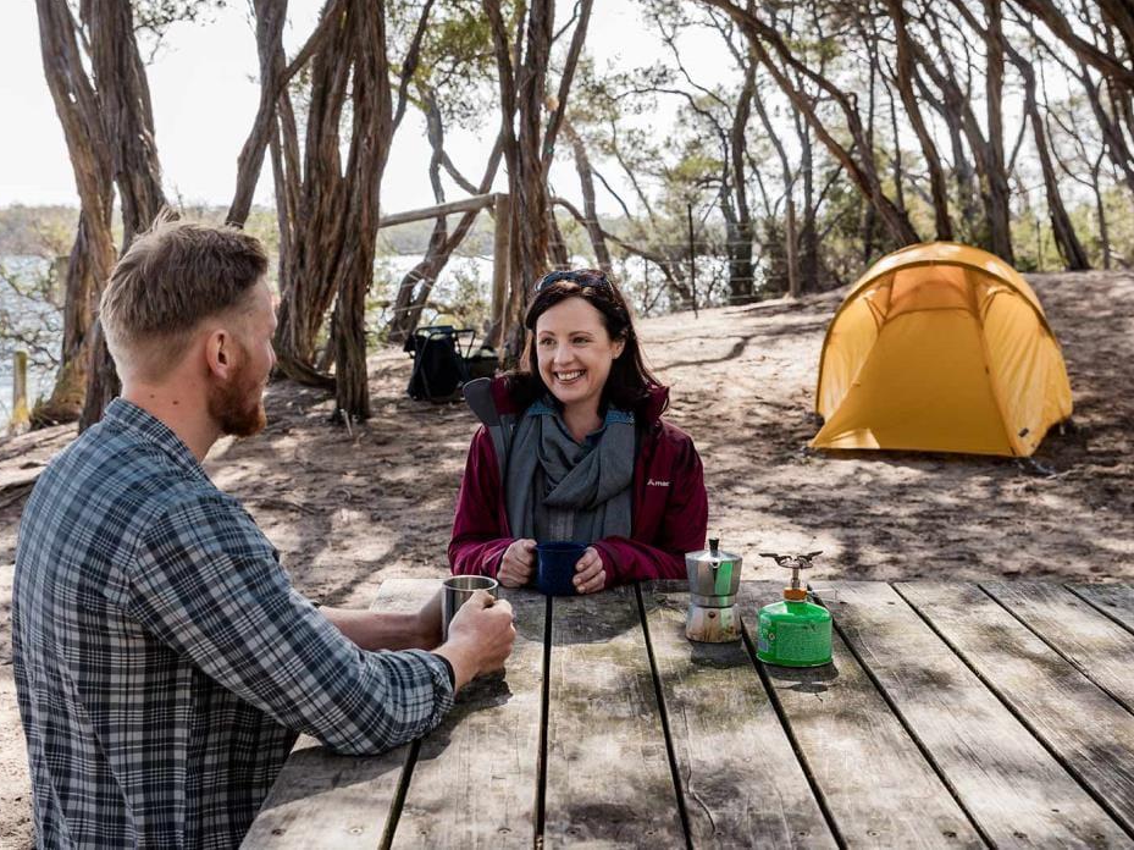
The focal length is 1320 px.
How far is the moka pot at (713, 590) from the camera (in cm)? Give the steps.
Opposite edges: (714, 537), (713, 643)
Physical span ≈ 17.5 cm
Apparent span = √((714 - 713)² + (643 - 537)²) = 106 px
Depth = focal length · physical span / apparent span = 1320 · 17.5 / 106 = 217.9 cm
